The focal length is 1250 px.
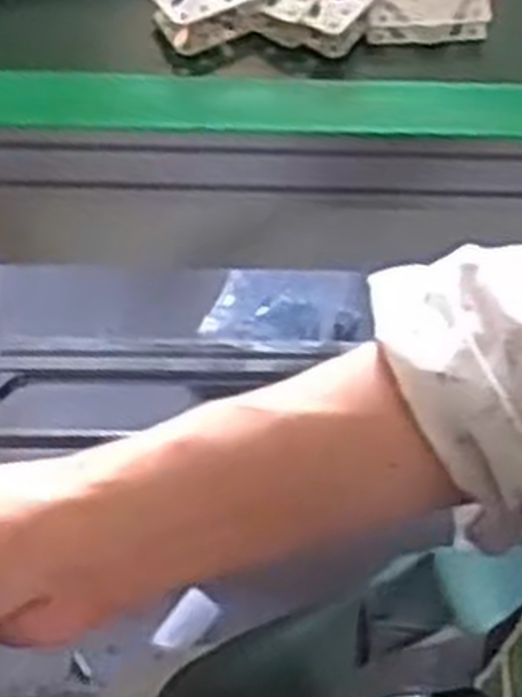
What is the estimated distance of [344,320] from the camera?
5.264ft

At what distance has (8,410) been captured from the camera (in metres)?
1.48

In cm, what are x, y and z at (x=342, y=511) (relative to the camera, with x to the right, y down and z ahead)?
(2.7, 5.3, 40.1)

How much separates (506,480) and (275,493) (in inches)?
2.97

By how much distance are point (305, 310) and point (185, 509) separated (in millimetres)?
1235

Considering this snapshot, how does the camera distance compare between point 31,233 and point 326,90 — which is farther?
point 31,233

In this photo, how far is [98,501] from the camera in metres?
0.36

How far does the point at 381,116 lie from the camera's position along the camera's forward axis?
760mm

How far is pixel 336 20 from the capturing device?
2.582ft

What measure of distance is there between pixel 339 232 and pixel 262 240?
0.06m

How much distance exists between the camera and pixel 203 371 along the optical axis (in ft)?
4.90

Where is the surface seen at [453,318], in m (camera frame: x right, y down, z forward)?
(0.063, -0.010, 0.407)

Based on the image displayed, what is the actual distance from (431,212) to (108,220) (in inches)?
8.72

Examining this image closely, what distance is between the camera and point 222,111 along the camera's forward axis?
768 millimetres

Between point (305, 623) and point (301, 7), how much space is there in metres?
0.39

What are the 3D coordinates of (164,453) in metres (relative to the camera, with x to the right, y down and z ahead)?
(-0.028, 0.031, 0.366)

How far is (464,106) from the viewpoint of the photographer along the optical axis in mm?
764

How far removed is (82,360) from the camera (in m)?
1.49

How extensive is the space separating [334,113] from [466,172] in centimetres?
10.0
